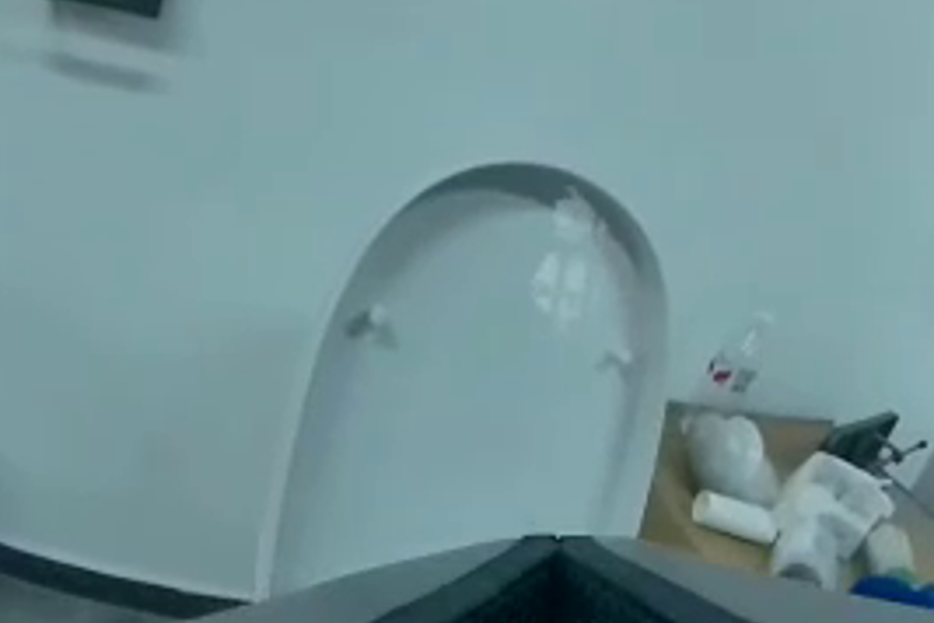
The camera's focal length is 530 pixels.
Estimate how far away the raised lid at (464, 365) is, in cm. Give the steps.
Physical size ~ 35.5 cm
Endpoints: (304, 392), (666, 331)
Size in the image = sqrt((666 - 304)**2 + (392 - 331)**2) = 367 px
Depth = focal length * physical size / size in the image = 530 * 35.5 / 367 = 51.3 cm
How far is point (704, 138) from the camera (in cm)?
71.9
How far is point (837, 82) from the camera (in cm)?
74.1
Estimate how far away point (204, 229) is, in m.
0.603
